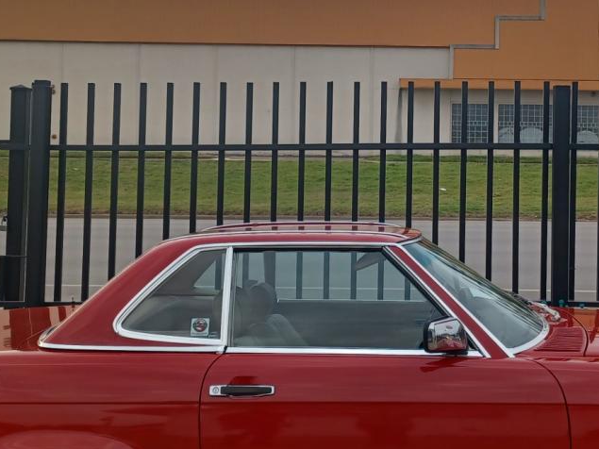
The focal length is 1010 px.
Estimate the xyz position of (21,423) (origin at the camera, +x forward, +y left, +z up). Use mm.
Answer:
(3809, 992, -706)

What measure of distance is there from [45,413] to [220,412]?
2.05 feet

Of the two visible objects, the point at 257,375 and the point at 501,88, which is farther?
the point at 501,88

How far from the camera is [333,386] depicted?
12.2ft

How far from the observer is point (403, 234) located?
14.3ft

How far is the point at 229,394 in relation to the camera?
3.76 m

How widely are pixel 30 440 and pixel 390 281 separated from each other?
148 cm

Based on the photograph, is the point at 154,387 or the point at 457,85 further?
the point at 457,85

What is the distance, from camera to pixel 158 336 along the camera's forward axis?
394 cm

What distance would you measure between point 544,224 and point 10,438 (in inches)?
147

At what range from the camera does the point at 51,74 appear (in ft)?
131

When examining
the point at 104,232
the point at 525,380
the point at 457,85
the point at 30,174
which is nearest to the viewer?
the point at 525,380

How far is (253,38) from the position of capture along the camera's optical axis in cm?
3901

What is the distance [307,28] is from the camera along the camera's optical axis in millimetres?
39022

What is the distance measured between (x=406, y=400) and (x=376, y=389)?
113 millimetres

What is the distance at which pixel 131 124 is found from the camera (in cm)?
3837

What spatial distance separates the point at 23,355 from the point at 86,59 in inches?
1469

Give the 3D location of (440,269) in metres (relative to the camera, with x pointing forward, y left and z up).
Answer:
(4.10, -0.57, -0.18)

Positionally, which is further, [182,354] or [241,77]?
[241,77]

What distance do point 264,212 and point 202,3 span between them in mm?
20652

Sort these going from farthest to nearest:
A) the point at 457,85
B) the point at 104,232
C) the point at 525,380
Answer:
1. the point at 457,85
2. the point at 104,232
3. the point at 525,380

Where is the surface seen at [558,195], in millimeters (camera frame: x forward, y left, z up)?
(6329, -1645, 180)

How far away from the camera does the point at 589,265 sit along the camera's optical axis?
14.5 m
